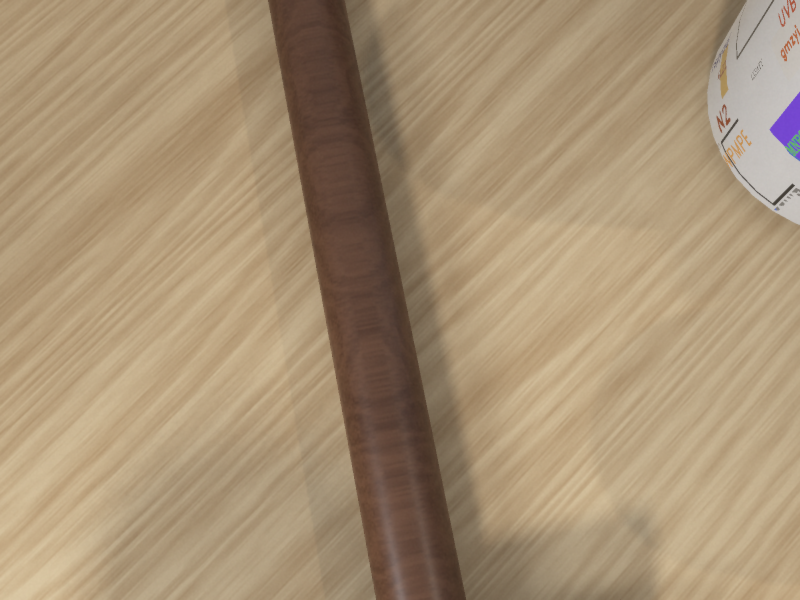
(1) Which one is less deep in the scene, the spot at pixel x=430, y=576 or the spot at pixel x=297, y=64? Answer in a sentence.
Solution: Between the spot at pixel x=430, y=576 and the spot at pixel x=297, y=64, the lens is nearest to the spot at pixel x=430, y=576.
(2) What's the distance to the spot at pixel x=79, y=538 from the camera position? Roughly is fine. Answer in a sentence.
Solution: The spot at pixel x=79, y=538 appears at a camera distance of 297 millimeters.
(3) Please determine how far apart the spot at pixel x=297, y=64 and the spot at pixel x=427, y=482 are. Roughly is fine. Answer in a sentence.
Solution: distance from the spot at pixel x=297, y=64 to the spot at pixel x=427, y=482 is roughly 136 millimeters
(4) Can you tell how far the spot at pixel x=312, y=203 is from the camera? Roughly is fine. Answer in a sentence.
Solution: The range from the camera to the spot at pixel x=312, y=203 is 300 millimeters.
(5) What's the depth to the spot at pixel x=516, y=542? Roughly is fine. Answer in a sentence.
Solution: The distance from the camera to the spot at pixel x=516, y=542 comes out to 293 millimeters.
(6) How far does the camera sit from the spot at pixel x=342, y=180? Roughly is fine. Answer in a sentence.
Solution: The spot at pixel x=342, y=180 has a depth from the camera of 296 millimeters.
